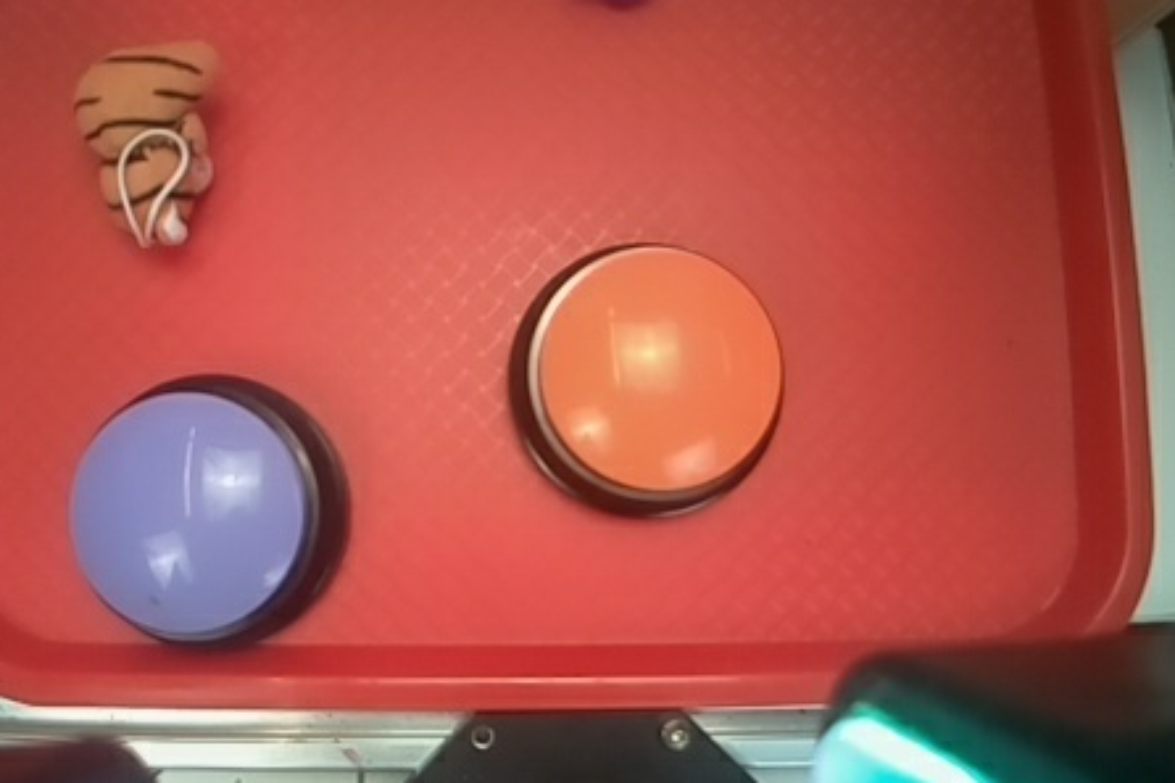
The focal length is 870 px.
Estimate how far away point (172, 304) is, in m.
0.28
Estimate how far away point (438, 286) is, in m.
0.29
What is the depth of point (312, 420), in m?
0.27
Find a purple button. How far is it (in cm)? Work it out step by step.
Location: (191, 515)
Edge pixels: (122, 615), (256, 413)
Size in pixels = √((256 − 122)² + (615 − 413)²) = 242 px
Actual size ≈ 7.0 cm
Depth = focal length × actual size / size in pixels = 870 × 7.0 / 242 = 25.2 cm
